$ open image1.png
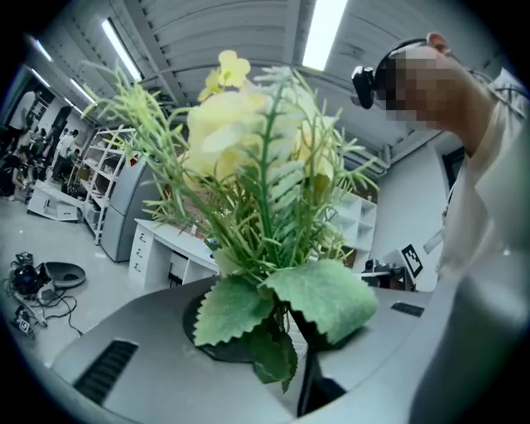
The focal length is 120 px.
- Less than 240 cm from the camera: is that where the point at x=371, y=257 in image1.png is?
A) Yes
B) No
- A)
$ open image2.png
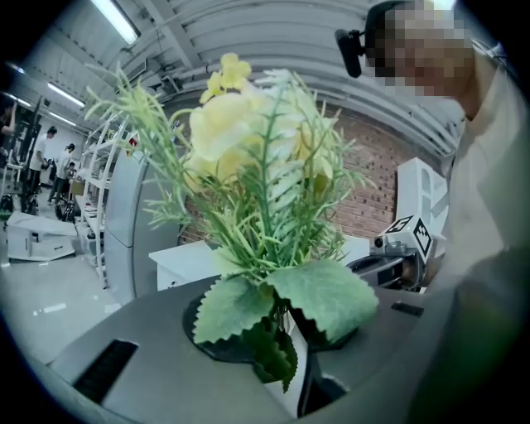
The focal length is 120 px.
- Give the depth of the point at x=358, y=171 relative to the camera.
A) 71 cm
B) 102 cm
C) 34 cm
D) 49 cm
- B)
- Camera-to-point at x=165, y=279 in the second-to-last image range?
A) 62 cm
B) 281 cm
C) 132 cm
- C)
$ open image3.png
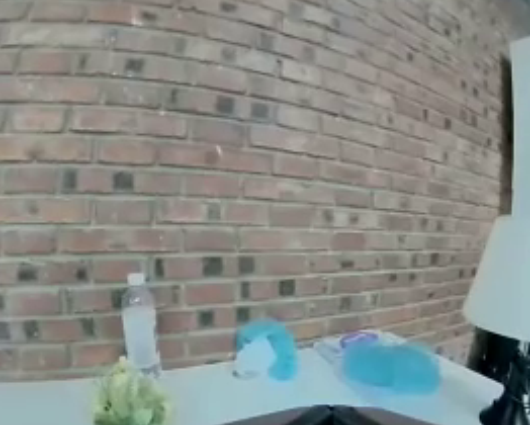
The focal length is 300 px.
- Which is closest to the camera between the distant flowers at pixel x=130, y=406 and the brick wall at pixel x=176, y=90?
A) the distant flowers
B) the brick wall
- A)
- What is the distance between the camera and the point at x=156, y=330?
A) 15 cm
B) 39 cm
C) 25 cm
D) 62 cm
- D)
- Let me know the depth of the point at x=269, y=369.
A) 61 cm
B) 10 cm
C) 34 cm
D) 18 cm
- A)
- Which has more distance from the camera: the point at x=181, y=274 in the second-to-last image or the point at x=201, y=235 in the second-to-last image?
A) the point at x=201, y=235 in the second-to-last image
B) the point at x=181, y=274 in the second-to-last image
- A)
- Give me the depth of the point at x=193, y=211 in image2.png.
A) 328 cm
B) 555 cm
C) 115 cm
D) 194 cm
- C)
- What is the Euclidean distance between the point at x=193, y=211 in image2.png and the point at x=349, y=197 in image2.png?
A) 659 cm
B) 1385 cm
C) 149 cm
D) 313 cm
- C)
